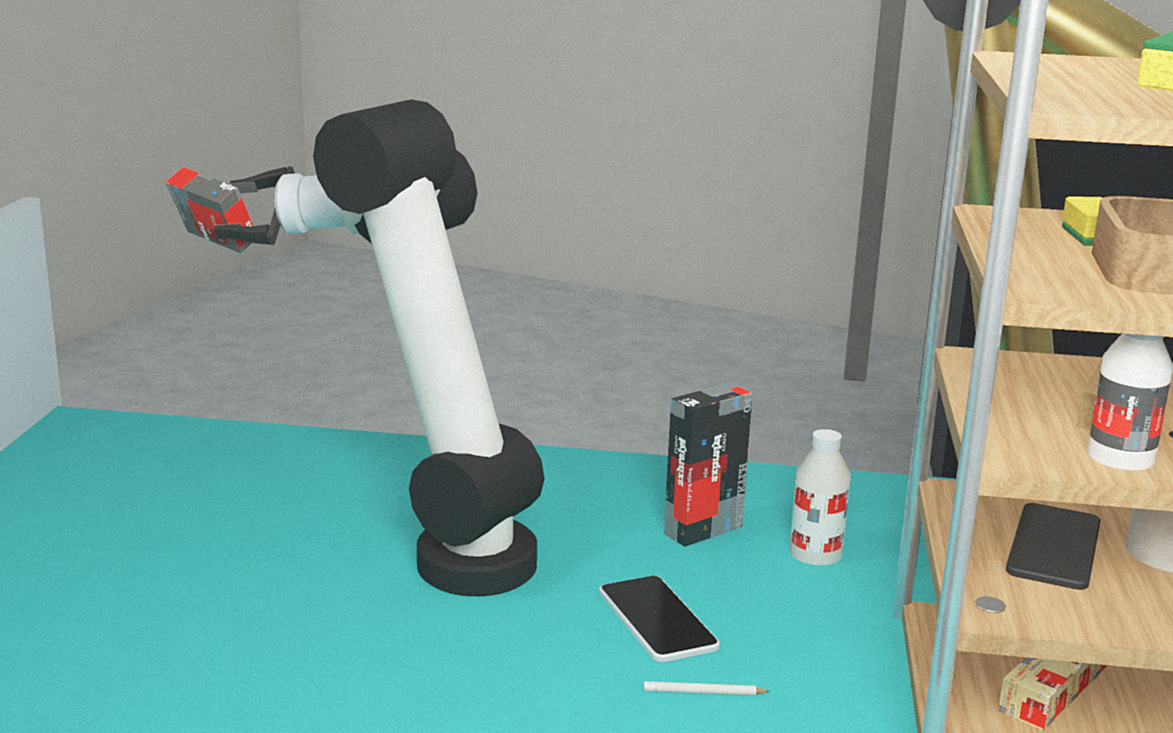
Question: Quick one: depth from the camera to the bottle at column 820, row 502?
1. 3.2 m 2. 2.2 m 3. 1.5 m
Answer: 3. 1.5 m

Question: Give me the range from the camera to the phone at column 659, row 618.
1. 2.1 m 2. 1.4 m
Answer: 2. 1.4 m

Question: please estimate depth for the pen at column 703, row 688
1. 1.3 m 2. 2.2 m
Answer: 1. 1.3 m

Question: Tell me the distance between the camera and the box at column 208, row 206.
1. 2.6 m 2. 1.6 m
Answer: 2. 1.6 m

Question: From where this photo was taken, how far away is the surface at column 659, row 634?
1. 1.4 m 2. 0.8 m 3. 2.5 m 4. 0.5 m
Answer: 1. 1.4 m

